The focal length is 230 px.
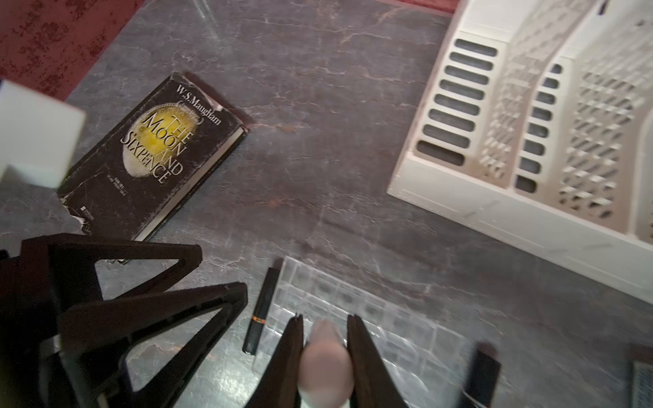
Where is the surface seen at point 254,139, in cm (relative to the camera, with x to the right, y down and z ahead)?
(-9.3, -7.7, 31.3)

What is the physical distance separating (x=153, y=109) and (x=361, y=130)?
0.289 meters

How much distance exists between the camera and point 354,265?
256 mm

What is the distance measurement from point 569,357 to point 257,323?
301 millimetres

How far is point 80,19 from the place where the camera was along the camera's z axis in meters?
0.389

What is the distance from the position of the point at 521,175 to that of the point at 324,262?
245 millimetres

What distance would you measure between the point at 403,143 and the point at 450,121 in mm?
65

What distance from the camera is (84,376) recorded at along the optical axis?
0.073 meters

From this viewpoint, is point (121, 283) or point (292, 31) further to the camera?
point (292, 31)

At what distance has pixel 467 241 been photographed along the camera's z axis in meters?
0.253

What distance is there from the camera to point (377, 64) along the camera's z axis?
0.331 meters

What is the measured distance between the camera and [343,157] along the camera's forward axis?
0.294 m

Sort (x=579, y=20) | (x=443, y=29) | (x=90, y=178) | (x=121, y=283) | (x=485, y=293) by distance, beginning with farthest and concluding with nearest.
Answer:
(x=443, y=29) > (x=90, y=178) > (x=121, y=283) > (x=485, y=293) > (x=579, y=20)

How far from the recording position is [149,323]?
90 mm

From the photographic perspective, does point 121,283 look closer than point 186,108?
Yes

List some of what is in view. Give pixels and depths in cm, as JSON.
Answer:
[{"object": "organizer", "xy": [406, 317], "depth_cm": 23.7}, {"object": "white lipstick", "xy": [327, 353], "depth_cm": 7.2}]

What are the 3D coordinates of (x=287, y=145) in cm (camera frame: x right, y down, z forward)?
(-4.6, -6.8, 30.6)

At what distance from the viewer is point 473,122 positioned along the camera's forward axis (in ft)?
0.944
